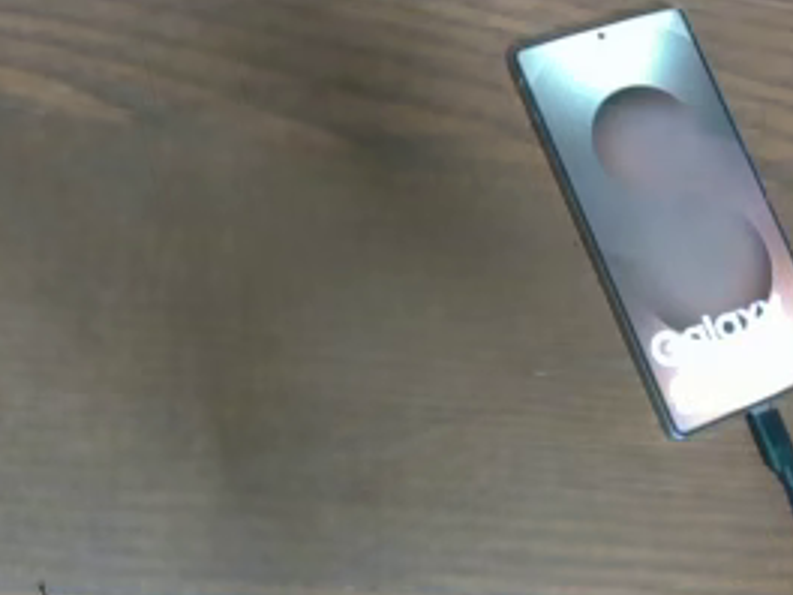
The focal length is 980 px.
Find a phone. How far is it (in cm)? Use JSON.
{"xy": [722, 326], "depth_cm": 37.4}
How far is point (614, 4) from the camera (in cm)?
39.8
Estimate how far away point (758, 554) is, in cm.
36.2
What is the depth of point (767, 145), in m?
0.403
